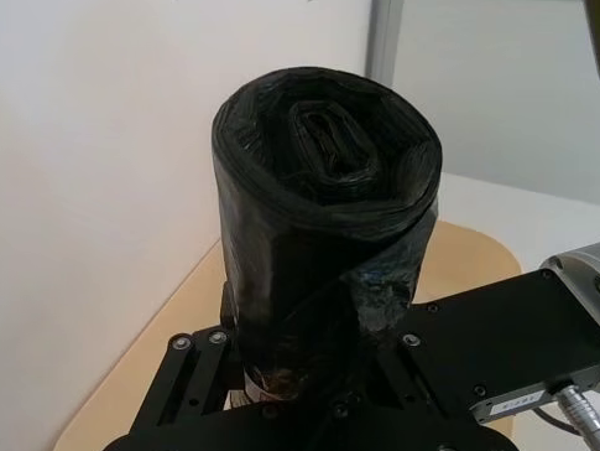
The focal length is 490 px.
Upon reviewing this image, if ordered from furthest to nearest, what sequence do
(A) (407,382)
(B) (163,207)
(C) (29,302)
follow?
(B) (163,207) > (C) (29,302) > (A) (407,382)

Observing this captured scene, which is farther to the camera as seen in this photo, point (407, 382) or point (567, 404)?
point (567, 404)

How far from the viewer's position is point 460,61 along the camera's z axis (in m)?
0.69

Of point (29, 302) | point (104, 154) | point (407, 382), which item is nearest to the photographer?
point (407, 382)

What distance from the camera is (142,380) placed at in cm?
35.5

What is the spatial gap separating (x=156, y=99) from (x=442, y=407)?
0.27 m

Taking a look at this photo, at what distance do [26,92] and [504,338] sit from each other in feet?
0.77

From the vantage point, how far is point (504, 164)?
73.2 cm

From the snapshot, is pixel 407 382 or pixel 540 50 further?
pixel 540 50

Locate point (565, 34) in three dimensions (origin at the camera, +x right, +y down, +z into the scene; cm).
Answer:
(32.7, -23.5, 62.4)

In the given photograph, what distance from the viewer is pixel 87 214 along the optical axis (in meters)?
0.29

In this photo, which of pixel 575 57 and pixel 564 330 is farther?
pixel 575 57

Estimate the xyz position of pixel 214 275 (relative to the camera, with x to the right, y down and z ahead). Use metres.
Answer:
(-0.080, 0.047, 0.452)

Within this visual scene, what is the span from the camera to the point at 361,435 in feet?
0.35

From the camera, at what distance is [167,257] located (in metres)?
0.39

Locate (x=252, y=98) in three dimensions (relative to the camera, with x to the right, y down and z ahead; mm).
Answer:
(-10, -26, 103)

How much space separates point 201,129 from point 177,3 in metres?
0.10

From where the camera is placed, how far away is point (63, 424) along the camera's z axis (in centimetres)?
30.4

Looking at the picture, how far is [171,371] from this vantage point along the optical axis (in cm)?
14.1

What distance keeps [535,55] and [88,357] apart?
24.95 inches

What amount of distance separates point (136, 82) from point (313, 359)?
0.25m

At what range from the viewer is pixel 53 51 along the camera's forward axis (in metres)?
0.24

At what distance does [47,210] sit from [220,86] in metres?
0.19
